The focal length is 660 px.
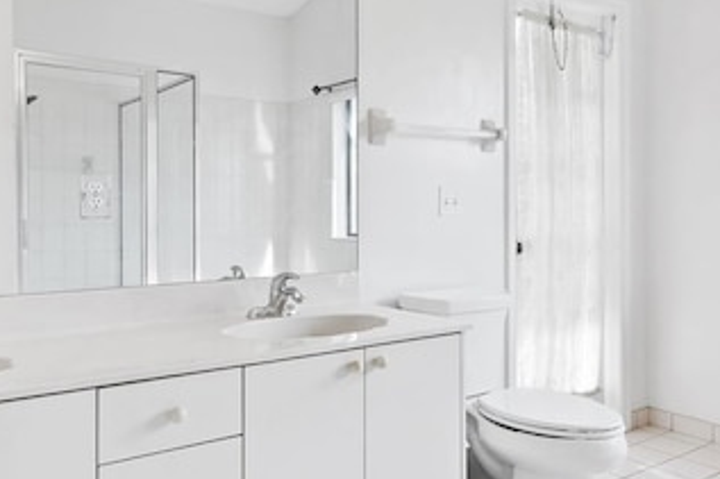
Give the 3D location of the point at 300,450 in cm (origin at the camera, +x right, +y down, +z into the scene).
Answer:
(-14, 50, 156)

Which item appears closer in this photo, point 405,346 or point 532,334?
point 405,346

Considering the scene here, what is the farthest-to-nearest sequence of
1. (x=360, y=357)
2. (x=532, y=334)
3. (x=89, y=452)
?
(x=532, y=334) → (x=360, y=357) → (x=89, y=452)

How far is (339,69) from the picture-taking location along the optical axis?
2200mm

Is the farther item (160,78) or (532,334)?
(532,334)

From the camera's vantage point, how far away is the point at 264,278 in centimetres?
209

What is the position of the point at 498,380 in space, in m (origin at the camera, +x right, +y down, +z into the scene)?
(0.50, 0.51, 2.39)

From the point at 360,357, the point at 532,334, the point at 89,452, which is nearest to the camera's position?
the point at 89,452

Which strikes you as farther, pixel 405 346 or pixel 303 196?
pixel 303 196

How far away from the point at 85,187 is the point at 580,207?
2.21m

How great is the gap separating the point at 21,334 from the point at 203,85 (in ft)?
2.80

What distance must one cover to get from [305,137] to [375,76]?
0.35 m

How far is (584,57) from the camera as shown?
3087mm

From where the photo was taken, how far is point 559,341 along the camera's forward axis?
3.02 meters

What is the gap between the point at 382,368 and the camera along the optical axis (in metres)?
1.70

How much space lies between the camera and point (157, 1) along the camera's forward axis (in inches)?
74.1

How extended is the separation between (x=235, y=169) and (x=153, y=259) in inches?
14.9

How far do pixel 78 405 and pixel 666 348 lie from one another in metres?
2.88

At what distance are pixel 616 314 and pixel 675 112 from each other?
103cm

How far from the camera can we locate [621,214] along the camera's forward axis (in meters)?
3.19

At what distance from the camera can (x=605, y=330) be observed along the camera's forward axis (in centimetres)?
318

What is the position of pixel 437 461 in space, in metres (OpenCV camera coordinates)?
(0.22, 0.62, 1.84)

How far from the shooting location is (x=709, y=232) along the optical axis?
3062 mm
